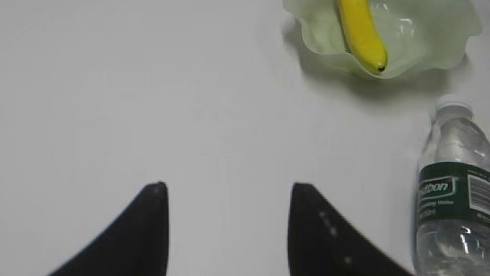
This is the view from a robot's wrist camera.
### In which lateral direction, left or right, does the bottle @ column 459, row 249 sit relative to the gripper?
right

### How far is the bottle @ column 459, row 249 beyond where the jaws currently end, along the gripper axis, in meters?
about 0.154 meters

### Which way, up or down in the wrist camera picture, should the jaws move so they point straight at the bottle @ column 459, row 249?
down

